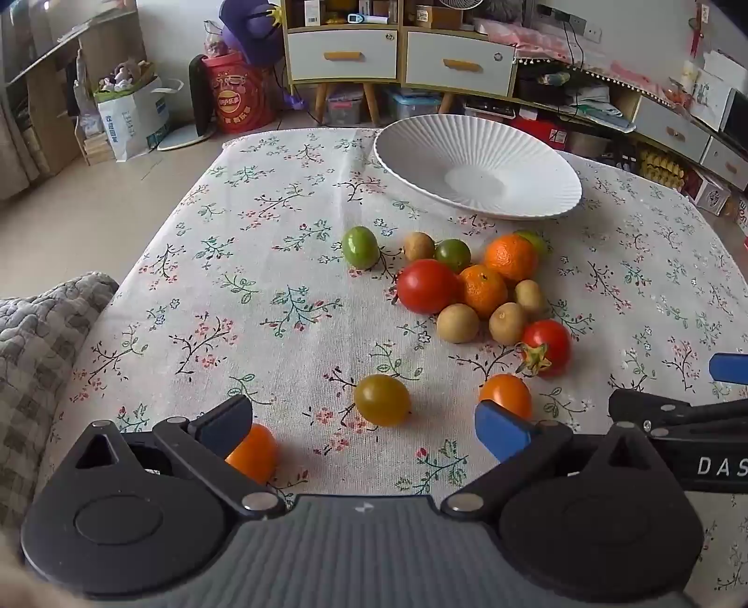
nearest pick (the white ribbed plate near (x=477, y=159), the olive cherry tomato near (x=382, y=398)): olive cherry tomato
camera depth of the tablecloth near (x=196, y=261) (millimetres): 273
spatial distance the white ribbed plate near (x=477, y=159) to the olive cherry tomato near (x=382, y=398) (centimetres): 30
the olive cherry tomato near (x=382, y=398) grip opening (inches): 1
